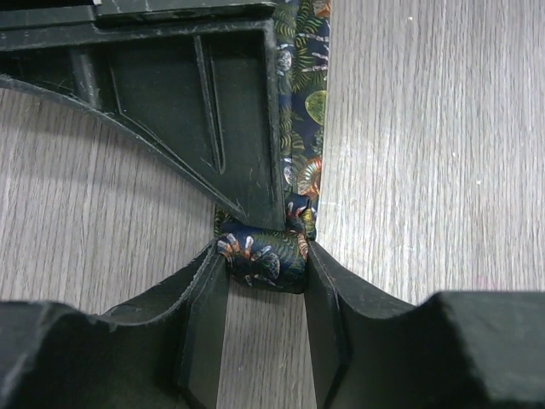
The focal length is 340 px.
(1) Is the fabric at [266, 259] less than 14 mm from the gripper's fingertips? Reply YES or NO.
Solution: NO
